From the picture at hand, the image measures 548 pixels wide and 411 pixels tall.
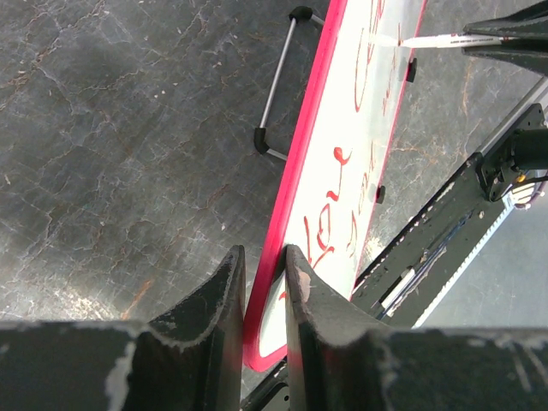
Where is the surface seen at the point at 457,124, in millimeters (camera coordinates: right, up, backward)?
(260, 115, -525)

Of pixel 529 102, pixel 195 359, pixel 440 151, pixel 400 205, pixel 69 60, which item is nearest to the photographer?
pixel 195 359

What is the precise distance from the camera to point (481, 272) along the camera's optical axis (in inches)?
22.79

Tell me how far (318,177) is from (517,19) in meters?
0.233

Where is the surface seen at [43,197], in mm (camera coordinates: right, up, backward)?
(-175, 6, -276)

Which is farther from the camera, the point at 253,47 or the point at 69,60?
the point at 253,47

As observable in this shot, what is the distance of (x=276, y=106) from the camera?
0.373 meters

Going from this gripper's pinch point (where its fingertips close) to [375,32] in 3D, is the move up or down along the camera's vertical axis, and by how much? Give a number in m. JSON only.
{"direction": "up", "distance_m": 0.124}

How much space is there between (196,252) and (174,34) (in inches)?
7.59

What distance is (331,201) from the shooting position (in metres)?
0.208

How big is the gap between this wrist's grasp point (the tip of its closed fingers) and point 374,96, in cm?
17.7

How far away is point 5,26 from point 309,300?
299 mm

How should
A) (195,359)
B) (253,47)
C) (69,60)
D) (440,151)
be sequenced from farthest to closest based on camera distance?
(440,151)
(253,47)
(69,60)
(195,359)

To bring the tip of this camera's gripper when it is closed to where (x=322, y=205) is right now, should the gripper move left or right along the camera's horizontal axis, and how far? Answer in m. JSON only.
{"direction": "right", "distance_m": 0.028}

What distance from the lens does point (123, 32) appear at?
0.974 ft

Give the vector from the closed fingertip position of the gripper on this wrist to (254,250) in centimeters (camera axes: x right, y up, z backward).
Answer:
(-1.6, -2.6, -22.3)

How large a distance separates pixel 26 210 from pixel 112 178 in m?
0.065

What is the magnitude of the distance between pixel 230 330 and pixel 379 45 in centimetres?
23.0

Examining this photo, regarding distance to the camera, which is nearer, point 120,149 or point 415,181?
point 120,149

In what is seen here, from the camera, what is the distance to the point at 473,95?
541mm

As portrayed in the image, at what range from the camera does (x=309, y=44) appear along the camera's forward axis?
1.275 ft

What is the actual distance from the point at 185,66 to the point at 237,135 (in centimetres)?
7.7

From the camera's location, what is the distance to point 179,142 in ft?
1.071

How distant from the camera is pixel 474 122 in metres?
0.546

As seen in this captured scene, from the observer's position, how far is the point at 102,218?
0.298 m

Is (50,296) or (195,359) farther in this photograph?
(50,296)

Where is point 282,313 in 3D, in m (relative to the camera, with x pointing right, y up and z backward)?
(0.003, -0.045, -0.154)
